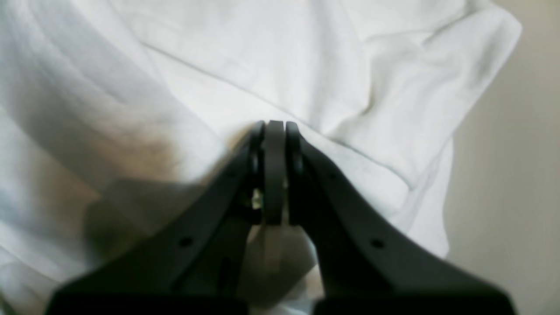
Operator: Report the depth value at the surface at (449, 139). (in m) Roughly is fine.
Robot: Around 0.15m.
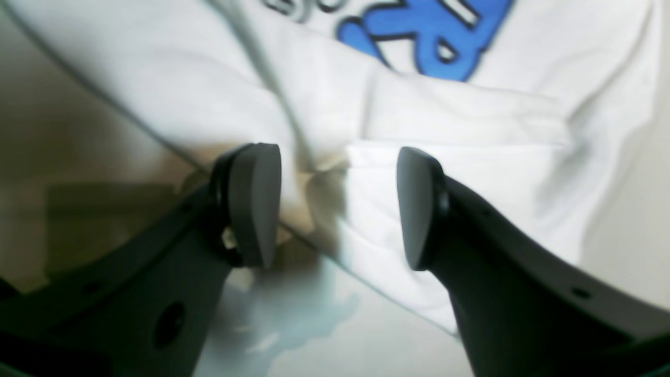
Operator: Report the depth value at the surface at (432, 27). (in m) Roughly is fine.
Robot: Around 0.16m.
